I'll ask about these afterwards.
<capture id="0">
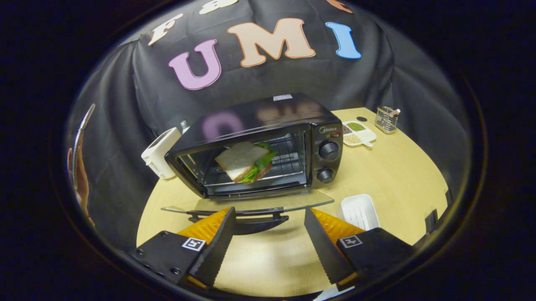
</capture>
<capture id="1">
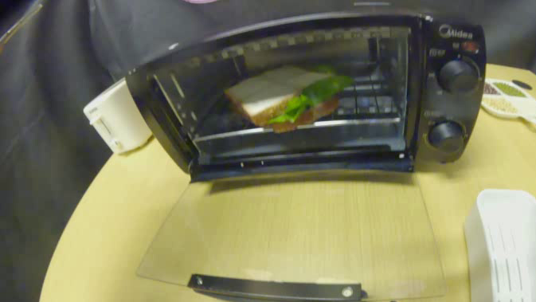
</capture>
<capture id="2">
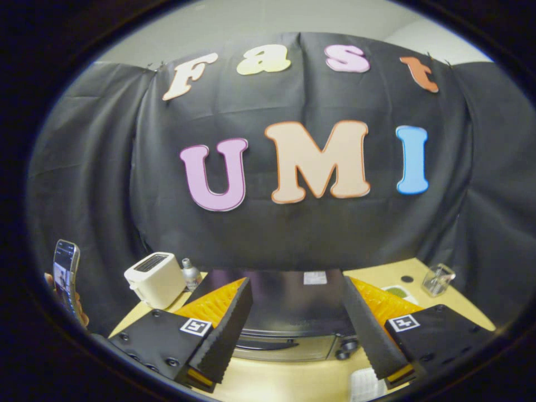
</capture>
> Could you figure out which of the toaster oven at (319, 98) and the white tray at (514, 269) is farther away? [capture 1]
toaster oven
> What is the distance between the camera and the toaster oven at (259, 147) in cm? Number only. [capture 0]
31.8
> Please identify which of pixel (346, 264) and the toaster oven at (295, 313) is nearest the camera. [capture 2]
toaster oven at (295, 313)
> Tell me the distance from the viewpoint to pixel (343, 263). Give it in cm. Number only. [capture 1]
20.6
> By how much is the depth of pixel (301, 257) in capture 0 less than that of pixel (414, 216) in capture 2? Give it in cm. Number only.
39.3
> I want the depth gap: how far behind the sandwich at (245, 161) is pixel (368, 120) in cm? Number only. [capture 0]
24.2
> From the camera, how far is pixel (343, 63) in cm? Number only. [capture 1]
42.0
